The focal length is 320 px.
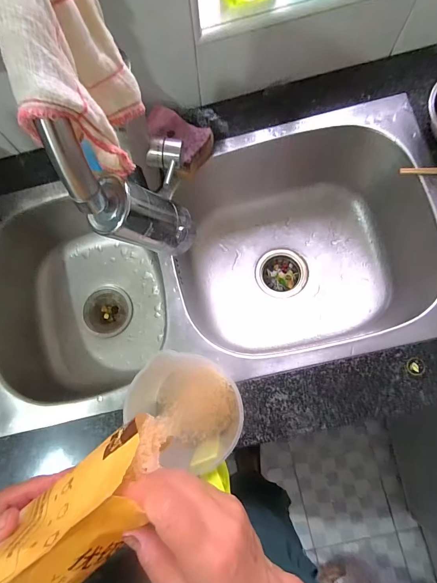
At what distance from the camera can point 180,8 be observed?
0.456 m

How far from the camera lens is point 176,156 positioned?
0.470m

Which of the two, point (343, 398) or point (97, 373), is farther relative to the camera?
point (97, 373)

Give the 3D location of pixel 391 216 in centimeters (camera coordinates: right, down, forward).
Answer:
(31.8, -13.1, 61.4)

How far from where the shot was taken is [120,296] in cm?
67.1

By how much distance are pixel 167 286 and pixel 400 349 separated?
362 mm

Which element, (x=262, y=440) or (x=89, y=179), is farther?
(x=262, y=440)

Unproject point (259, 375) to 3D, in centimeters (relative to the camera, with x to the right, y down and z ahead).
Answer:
(6.0, 13.0, 45.8)

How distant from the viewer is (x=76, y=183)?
0.723ft

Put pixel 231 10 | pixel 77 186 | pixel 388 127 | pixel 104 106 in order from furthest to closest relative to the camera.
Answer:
1. pixel 388 127
2. pixel 231 10
3. pixel 104 106
4. pixel 77 186

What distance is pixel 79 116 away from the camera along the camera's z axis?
195 mm

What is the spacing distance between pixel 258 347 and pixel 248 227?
263 millimetres

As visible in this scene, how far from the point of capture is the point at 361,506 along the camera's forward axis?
1.108 m

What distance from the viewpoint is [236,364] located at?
462 mm

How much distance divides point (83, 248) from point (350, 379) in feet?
1.892

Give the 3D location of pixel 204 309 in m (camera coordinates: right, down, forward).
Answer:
(-0.028, 0.044, 0.634)

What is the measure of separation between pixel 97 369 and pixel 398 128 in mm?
679

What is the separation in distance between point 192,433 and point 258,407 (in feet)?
0.336

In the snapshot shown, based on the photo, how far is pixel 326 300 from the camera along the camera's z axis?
66.4cm

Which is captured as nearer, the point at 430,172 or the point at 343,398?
the point at 343,398

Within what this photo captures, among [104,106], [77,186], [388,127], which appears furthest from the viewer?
[388,127]

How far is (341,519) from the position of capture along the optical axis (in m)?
1.090

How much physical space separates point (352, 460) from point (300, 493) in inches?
9.37
